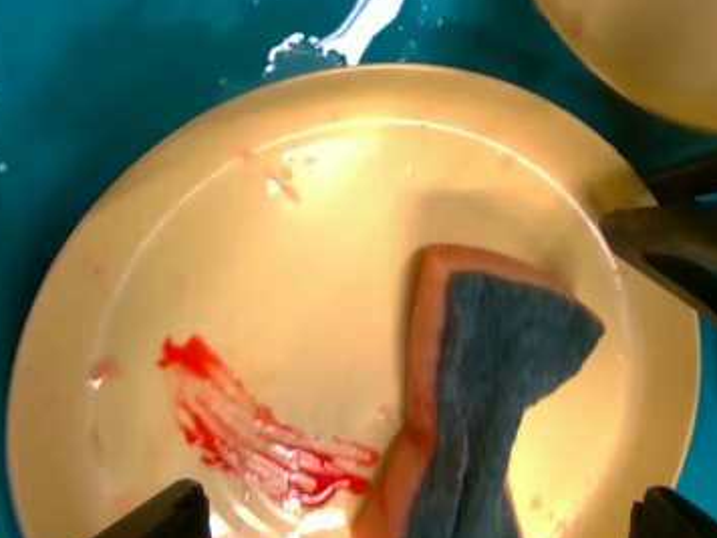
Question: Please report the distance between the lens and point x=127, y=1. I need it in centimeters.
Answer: Around 16.0 centimeters.

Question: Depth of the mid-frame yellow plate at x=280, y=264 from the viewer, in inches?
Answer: Its depth is about 7.0 inches.

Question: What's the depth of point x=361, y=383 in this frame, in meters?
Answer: Point x=361, y=383 sits about 0.187 meters away.

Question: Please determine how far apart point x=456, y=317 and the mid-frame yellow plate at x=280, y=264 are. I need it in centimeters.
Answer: 4.9 centimeters or so.

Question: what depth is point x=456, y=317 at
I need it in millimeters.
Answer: Roughly 160 millimeters from the viewpoint.

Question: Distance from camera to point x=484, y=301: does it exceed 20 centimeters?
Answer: No.

